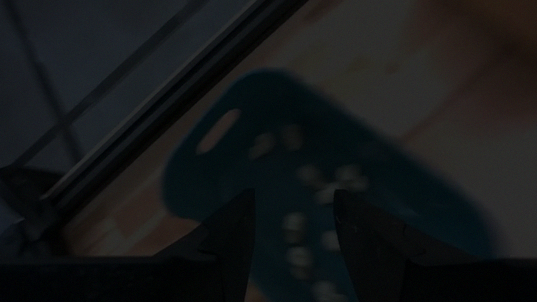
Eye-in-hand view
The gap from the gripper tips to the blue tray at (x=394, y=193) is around 88 millimeters.
